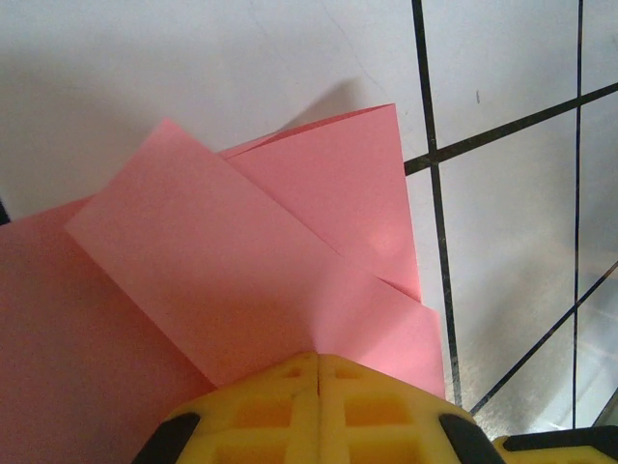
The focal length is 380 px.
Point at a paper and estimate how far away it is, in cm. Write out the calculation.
Position in the image: (243, 287)
Opposite edges: (207, 376), (311, 232)
Size in the image = √((311 − 207)² + (376 − 232)²) = 178 px
Real size ≈ 3.7 cm
Distance from the camera = focal length × real size / size in the image = 380 × 3.7 / 178 = 7.9 cm
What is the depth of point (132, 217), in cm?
6.6
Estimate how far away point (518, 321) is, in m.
0.157
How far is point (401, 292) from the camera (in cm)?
10.7
